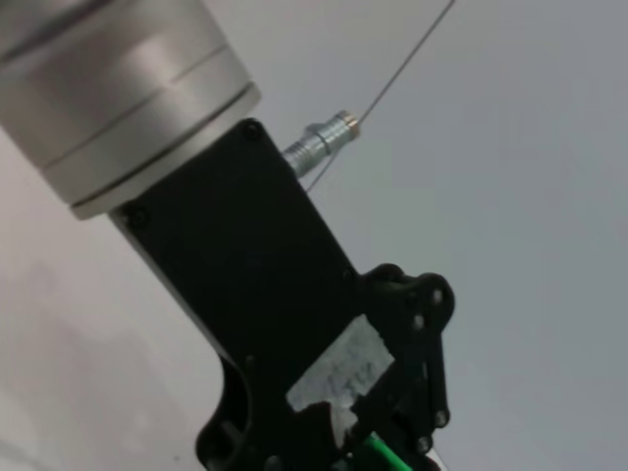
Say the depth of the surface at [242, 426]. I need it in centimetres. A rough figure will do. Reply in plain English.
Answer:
11 cm.
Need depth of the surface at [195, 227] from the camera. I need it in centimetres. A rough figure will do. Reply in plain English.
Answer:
The camera is 9 cm from the surface at [195, 227].
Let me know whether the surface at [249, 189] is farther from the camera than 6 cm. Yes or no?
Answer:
Yes
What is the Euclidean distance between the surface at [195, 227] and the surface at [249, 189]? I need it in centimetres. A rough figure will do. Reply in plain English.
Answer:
I'd say 1 cm.
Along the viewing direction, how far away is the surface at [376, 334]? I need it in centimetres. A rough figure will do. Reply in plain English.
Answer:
Maybe 11 cm.
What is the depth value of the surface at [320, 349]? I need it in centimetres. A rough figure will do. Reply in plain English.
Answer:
Depth: 10 cm.
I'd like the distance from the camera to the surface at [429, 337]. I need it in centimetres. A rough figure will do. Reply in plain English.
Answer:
The depth is 12 cm.
